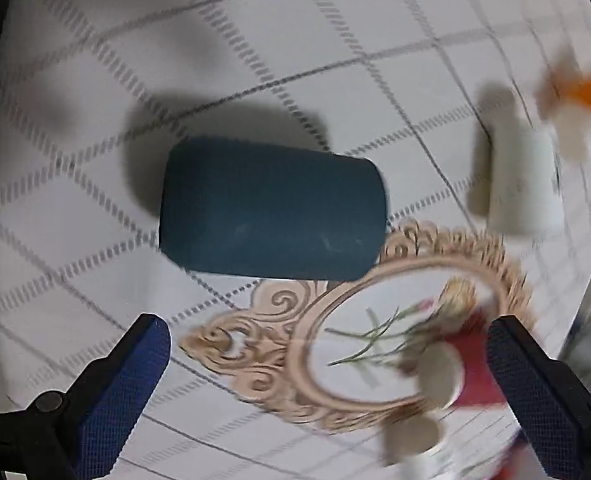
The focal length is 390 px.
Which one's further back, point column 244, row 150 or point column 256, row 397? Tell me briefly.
Point column 256, row 397 is more distant.
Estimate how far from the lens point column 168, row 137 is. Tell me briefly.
It's about 8.2 inches away.
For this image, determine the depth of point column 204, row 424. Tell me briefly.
It's about 11.2 inches away.
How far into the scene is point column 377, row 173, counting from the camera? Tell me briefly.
8.0 inches, roughly.
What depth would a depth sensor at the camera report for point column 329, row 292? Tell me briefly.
I'd say 11.1 inches.
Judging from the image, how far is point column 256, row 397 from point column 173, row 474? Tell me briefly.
I get 4.6 inches.
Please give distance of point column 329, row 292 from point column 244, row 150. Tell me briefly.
That's roughly 5.5 inches.
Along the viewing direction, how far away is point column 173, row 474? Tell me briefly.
Close to 11.6 inches.
